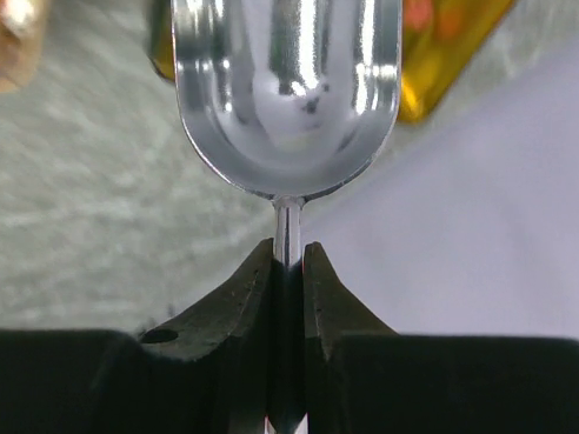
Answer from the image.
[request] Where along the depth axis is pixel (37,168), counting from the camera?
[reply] Approximately 30.0 centimetres.
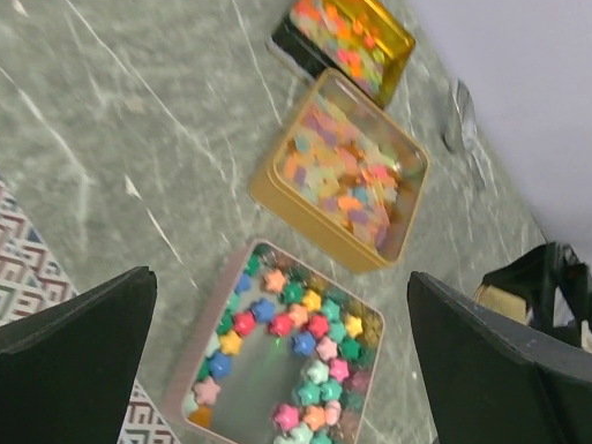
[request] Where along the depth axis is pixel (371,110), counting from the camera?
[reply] Approximately 56.6 centimetres.
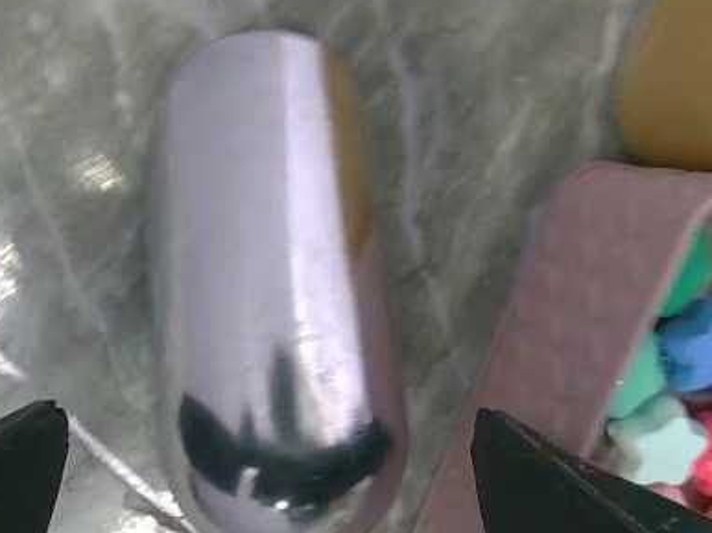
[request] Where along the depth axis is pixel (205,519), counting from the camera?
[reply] Approximately 15.3 centimetres.
